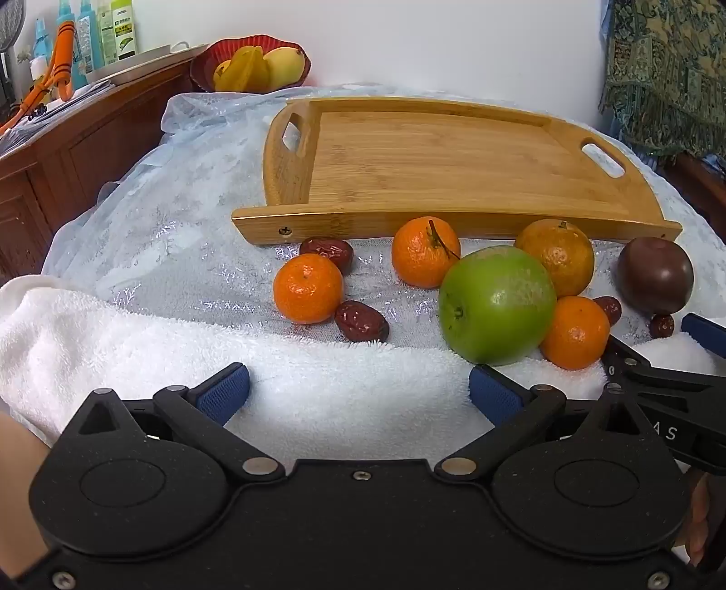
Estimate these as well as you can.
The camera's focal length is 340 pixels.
Regardless of apparent size in the photo, which is smaller, the green apple or the big orange at pixel x=308, y=283?
=> The big orange
Direction check: does moving the bamboo tray at pixel x=371, y=164 to the red bowl at pixel x=203, y=66 mean going left or right in the image?
=> Left
Which direction on screen, down or up, brings the green apple to the white towel at pixel x=321, y=400?
=> Down
What horizontal direction, left or right, takes the green apple to the white towel at pixel x=321, y=400 in this picture?
=> Left
The red bowl at pixel x=203, y=66 stays put; to reach it, must the bamboo tray at pixel x=371, y=164 move farther from the camera or closer to it?
=> Farther
With the big orange at pixel x=308, y=283 as the destination, does the bamboo tray at pixel x=371, y=164 travel closer to the camera or farther from the camera?
=> Closer
Compared to the big orange at pixel x=308, y=283, does the green apple lie to the left or the right in this wrist-camera image?
=> Right
